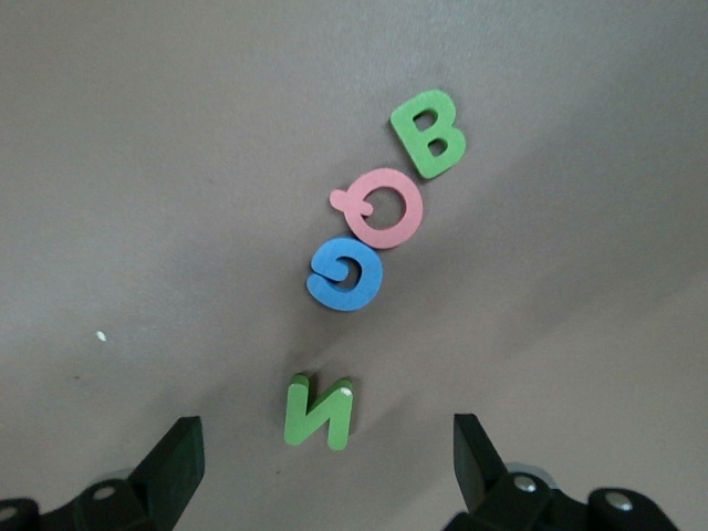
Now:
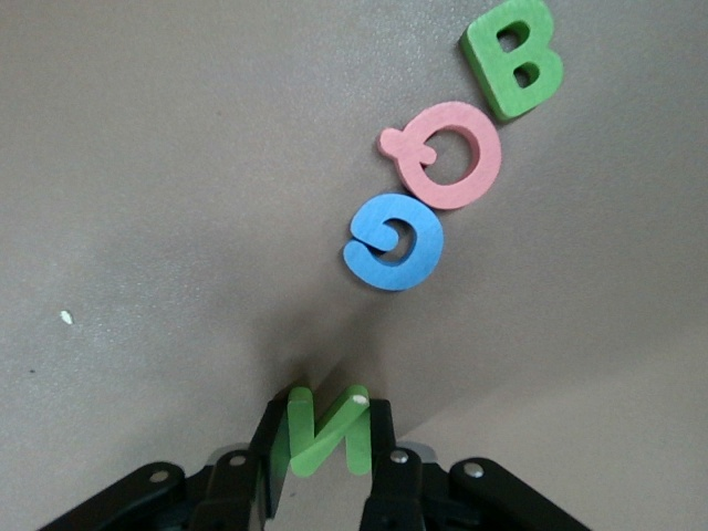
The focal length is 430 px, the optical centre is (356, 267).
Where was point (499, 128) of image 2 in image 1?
[421, 186]
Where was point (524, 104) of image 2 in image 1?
[438, 168]
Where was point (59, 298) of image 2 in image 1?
[95, 321]
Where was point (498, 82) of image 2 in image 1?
[416, 153]
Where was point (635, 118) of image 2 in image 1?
[530, 172]
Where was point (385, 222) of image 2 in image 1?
[337, 260]
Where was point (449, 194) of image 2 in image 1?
[385, 237]
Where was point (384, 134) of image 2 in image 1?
[332, 194]
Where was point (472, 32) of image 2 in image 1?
[394, 118]
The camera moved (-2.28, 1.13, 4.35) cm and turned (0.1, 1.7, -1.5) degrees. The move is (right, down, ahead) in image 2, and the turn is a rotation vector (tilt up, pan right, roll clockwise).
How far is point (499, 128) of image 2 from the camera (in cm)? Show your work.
In image 1: (421, 186)
Lens distortion: small
Without the rotation = (421, 186) rotated by (-0.1, -1.7, 1.5) degrees = (410, 189)
Shift in x = 410 - 499 = -89 px
Pixels from centre = 410 - 356 = 54 px
Depth = (focal length * move right - pixels from centre * move ahead) / shift = (430 * (-2.28) - 54 * 4.35) / (-89) = (-980.4 - 234.9) / (-89) = -1215.3 / (-89) = 13.7 cm
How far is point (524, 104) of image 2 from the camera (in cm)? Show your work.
In image 1: (438, 168)
Lens distortion: small
Without the rotation = (438, 168) rotated by (-0.1, -1.7, 1.5) degrees = (427, 171)
Shift in x = 427 - 524 = -97 px
Pixels from centre = 427 - 356 = 71 px
Depth = (focal length * move right - pixels from centre * move ahead) / shift = (430 * (-2.28) - 71 * 4.35) / (-97) = (-980.4 - 308.85) / (-97) = -1289.25 / (-97) = 13.3 cm
